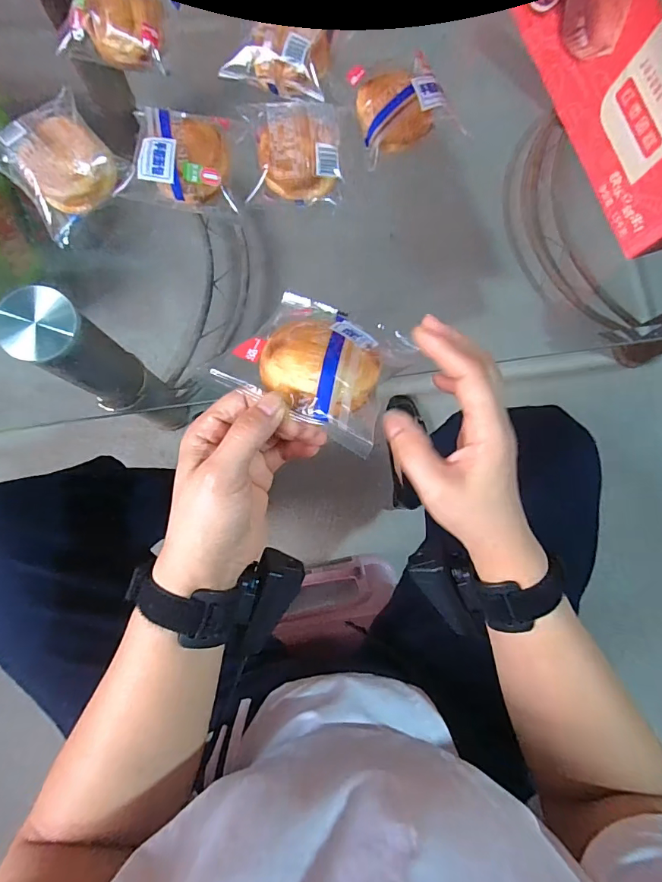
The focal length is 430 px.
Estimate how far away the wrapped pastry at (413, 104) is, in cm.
43.9
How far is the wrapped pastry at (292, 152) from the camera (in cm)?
42.8
